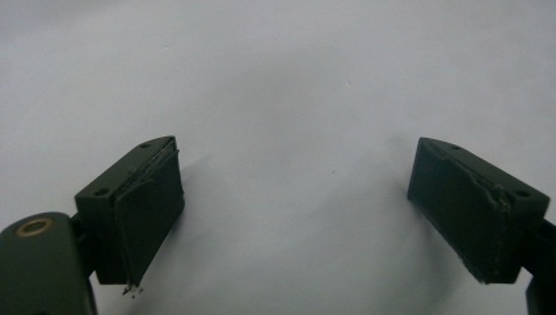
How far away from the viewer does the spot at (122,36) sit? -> 13.3 centimetres, roughly.
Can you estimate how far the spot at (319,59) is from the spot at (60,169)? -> ~11.3 centimetres
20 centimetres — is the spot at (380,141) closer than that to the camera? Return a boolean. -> true
